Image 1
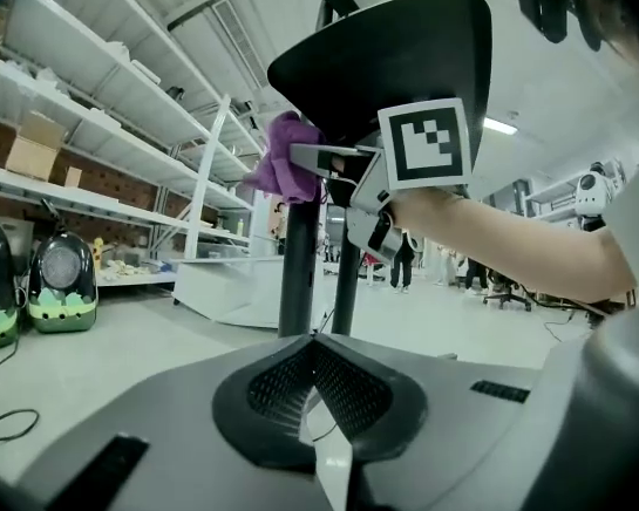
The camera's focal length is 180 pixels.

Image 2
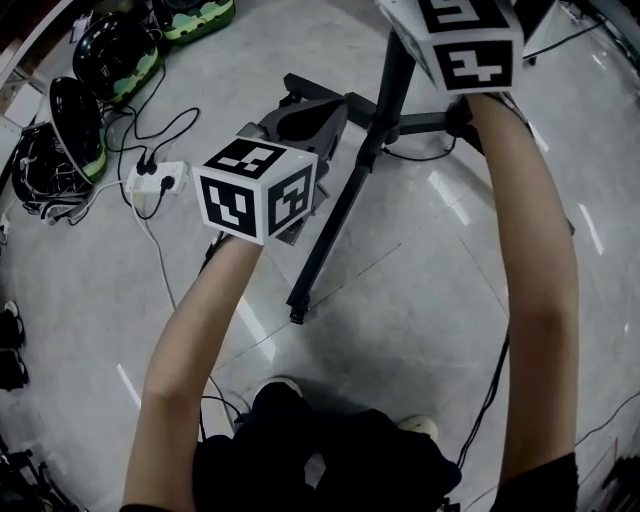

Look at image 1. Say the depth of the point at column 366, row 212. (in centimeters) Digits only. 18.0
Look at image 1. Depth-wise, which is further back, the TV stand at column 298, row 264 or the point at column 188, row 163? point at column 188, row 163
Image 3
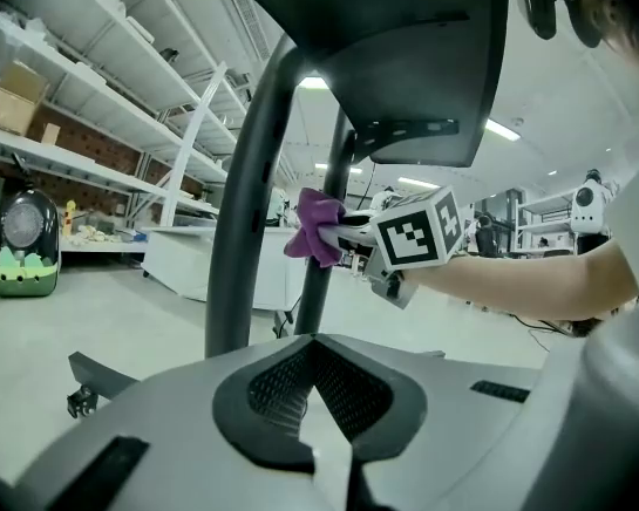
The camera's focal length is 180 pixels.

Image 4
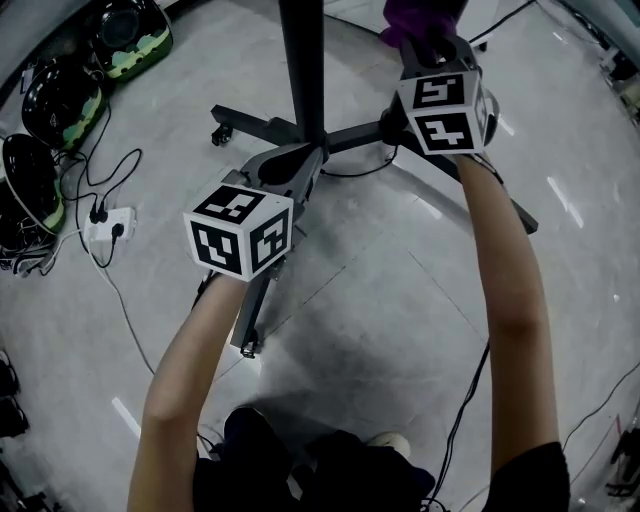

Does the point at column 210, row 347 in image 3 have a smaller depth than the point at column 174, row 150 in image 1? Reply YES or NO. YES
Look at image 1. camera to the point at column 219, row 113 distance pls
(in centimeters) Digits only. 129.1
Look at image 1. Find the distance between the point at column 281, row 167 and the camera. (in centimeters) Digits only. 20.3
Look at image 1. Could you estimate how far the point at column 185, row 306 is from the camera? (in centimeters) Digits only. 102.3
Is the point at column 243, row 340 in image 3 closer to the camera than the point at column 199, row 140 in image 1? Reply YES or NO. YES
